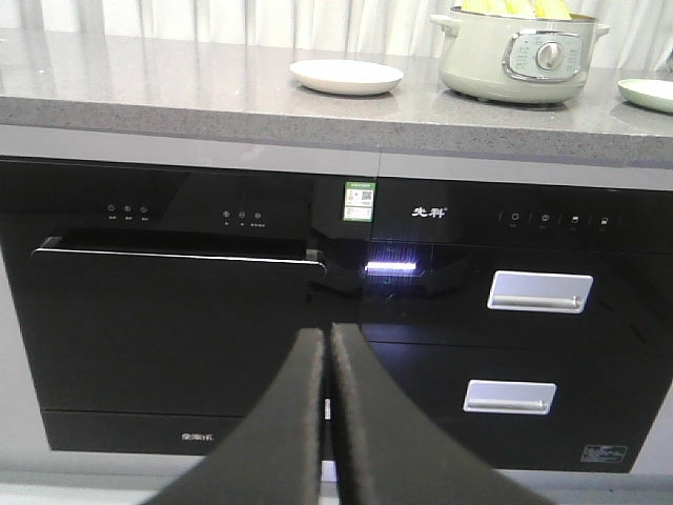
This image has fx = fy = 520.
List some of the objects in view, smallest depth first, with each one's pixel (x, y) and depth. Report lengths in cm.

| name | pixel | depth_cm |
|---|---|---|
| white slow cooker | [488, 57] | 81.1 |
| black built-in oven | [156, 306] | 89.1 |

